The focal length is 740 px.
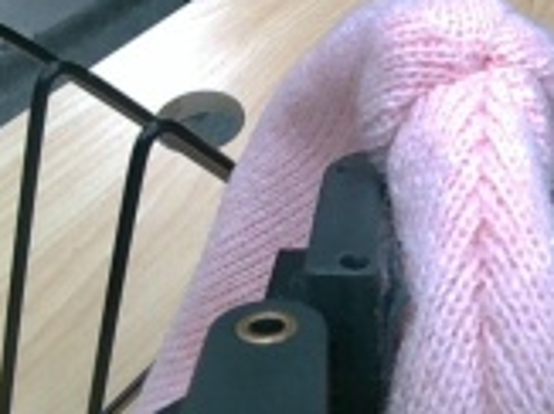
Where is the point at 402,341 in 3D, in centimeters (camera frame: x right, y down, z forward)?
(1.4, 1.4, 8.0)

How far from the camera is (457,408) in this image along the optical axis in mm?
73

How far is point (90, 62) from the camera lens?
4.596ft

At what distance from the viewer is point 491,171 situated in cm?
8.4

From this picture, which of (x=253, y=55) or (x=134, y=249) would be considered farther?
(x=253, y=55)

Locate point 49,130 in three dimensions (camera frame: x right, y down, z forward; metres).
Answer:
(-0.121, -0.042, 0.418)

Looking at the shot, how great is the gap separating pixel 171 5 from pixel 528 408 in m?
1.504

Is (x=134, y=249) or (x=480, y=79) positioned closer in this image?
(x=480, y=79)

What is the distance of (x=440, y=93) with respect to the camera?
3.71 inches

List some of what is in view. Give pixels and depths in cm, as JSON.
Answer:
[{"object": "pink knit", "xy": [480, 256], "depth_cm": 7.8}]

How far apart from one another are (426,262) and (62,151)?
1.154ft

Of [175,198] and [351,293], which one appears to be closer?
[351,293]

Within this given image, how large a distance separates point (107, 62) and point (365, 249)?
15.58 inches

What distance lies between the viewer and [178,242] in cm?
35.9

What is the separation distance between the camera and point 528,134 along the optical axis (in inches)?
3.50

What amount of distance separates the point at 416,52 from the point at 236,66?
1.148 ft

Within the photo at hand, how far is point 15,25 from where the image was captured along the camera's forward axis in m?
1.489

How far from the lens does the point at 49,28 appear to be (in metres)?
1.472
